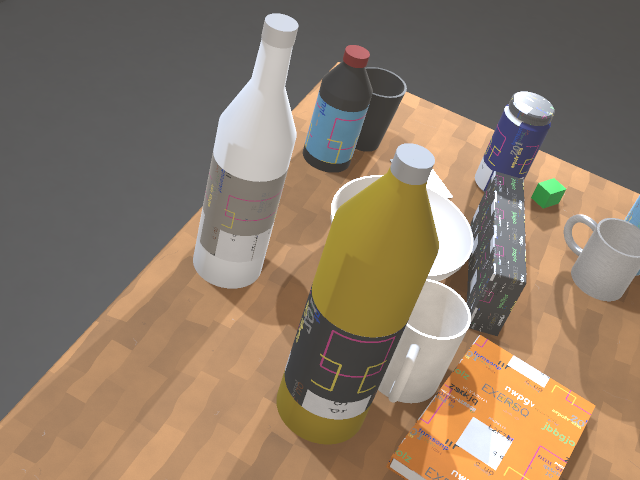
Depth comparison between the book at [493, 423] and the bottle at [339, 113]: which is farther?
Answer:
The bottle
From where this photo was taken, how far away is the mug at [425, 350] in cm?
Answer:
Roughly 83.9 centimeters
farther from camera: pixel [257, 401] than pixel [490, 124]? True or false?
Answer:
False
